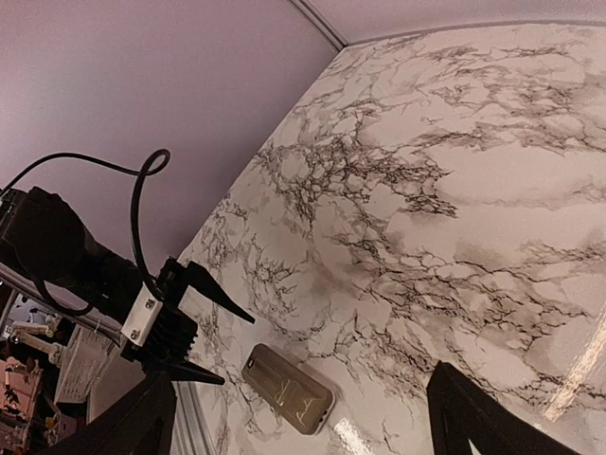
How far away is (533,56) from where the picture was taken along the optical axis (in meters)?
0.288

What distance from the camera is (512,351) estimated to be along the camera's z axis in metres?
0.184

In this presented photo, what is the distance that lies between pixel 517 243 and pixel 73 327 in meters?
1.481

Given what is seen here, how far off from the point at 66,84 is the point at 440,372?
2.698 ft

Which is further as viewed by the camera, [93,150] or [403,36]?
[93,150]

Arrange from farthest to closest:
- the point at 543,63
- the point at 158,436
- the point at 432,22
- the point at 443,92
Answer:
the point at 432,22 > the point at 443,92 > the point at 543,63 > the point at 158,436

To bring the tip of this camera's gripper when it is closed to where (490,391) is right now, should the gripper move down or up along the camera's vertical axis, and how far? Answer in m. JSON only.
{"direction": "down", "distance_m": 0.065}

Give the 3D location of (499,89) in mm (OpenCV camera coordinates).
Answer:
(240, -159, 310)

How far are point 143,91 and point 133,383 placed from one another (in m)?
0.651

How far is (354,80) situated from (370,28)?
18.8 centimetres

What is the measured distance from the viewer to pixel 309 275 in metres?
0.390

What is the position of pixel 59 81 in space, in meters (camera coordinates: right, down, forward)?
(-0.535, -0.324, 0.555)

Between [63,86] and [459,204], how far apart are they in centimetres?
79.2

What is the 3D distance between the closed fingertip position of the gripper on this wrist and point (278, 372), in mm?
234

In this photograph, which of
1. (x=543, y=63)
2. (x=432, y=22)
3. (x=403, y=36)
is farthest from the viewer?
(x=403, y=36)

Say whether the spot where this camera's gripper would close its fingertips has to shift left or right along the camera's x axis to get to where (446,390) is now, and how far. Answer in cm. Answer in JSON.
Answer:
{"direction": "right", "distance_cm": 4.2}

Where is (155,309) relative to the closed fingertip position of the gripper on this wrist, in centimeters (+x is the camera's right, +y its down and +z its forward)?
(-9.3, 0.3, 9.9)

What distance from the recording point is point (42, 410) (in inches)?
86.63

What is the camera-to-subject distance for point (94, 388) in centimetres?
78.7

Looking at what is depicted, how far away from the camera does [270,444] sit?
28.6 cm

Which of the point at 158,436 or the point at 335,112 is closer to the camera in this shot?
the point at 158,436

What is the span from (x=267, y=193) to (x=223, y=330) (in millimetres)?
255

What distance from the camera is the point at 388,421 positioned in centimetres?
22.2

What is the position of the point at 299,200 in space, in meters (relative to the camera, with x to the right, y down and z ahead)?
(0.006, -0.038, 0.496)

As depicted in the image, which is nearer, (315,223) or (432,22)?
(315,223)

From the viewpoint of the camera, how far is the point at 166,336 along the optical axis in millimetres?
195

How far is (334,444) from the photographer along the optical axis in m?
0.241
